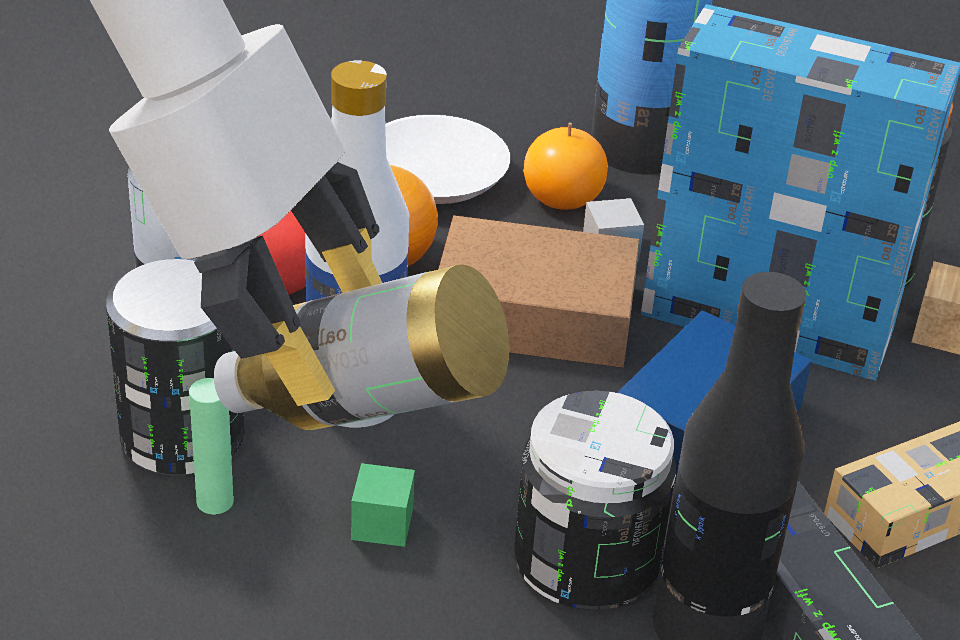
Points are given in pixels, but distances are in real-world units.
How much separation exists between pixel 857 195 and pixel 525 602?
1.055 ft

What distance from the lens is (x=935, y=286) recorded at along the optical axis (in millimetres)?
1139

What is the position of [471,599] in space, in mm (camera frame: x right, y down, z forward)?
(-5, 154, 956)

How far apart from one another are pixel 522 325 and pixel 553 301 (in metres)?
0.026

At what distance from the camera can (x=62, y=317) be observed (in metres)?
1.130

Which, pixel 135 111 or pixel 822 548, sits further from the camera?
pixel 822 548

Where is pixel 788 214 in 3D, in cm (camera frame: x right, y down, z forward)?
(19.1, -6.5, 107.5)

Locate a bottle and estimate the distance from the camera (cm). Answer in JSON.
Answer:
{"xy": [385, 351], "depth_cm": 76.0}

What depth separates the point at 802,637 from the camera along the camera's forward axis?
92.2 centimetres

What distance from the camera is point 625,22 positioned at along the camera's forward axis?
1.231 metres

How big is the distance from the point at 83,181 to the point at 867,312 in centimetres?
56.3

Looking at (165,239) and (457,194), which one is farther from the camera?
(457,194)

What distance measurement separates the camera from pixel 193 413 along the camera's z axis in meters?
0.953

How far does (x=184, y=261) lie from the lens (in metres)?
1.002

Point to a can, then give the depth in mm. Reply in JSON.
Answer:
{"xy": [162, 363], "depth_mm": 961}

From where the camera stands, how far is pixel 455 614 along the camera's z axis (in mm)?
947

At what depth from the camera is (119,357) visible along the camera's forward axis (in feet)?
3.198

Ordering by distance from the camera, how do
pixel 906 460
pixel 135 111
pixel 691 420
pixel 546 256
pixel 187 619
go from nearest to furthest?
pixel 135 111, pixel 691 420, pixel 187 619, pixel 906 460, pixel 546 256

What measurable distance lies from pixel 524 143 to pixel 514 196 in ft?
0.239
